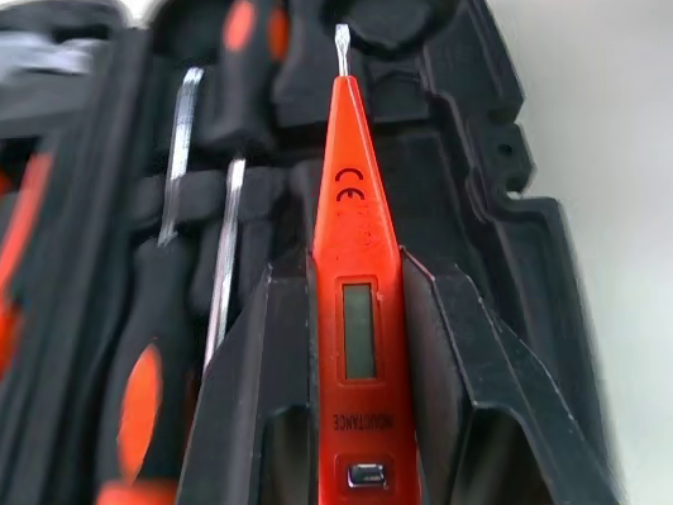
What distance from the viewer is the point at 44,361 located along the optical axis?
0.142 meters

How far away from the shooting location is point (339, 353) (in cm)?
8.1

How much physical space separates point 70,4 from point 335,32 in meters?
0.124

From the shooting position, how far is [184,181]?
17.0cm

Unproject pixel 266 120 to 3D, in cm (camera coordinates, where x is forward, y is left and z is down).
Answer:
(18.1, 2.6, -4.8)

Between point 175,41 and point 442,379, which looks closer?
point 442,379

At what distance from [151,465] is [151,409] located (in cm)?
1.4

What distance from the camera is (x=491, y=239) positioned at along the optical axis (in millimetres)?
148

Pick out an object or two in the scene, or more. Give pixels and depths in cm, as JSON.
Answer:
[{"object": "slim orange tester screwdriver", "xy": [353, 303], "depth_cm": 8.5}]

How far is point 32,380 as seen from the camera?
13.9 cm

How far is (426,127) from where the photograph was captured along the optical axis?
180 millimetres

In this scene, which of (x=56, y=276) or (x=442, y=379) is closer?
(x=442, y=379)

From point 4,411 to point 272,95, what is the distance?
0.134 meters

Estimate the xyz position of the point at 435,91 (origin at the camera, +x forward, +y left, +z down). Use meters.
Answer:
(0.173, -0.034, -0.056)

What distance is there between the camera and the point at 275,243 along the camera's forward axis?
6.26 inches

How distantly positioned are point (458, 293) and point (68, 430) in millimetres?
117

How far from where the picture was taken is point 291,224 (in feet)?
0.534

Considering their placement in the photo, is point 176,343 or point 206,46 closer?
point 176,343
